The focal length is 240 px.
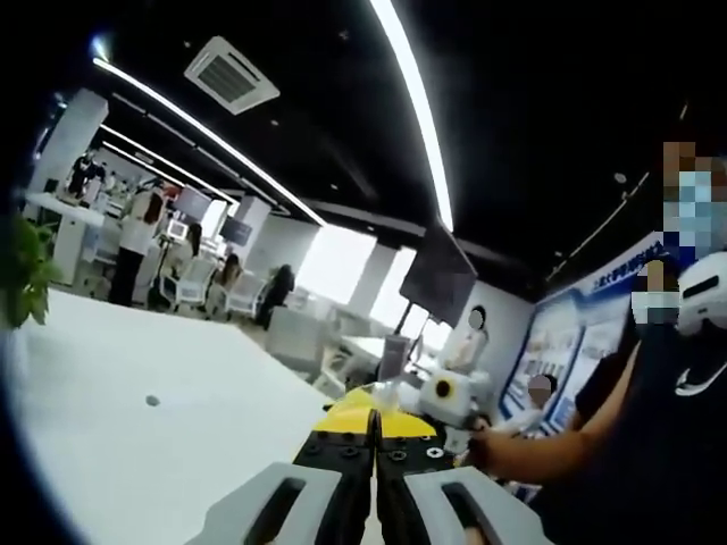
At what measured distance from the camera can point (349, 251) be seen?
5.57 meters

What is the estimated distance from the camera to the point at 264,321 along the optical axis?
372.7 centimetres

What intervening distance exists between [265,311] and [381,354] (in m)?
2.36

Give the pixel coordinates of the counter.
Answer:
(136, 409)

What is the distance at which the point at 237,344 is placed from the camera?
0.98 metres

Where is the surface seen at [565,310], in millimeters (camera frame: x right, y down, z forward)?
(2587, 186, 2551)

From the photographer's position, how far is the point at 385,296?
16.834 feet

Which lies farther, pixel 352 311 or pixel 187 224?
pixel 352 311

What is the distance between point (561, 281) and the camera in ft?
9.75

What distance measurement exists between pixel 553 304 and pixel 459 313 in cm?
300.9

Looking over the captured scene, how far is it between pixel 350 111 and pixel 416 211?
2.17m

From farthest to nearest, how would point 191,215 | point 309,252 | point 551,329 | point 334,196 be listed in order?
point 309,252, point 334,196, point 551,329, point 191,215

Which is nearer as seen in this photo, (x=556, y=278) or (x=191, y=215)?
(x=191, y=215)

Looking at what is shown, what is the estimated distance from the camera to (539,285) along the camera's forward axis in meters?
3.80

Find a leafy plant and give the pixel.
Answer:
(23, 273)

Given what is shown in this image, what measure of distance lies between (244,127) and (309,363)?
3.57 meters

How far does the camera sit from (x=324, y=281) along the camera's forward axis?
5553 millimetres

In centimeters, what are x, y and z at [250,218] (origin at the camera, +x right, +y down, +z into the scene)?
(-332.7, -207.5, 551.4)

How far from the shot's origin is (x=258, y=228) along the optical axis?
5.84 m
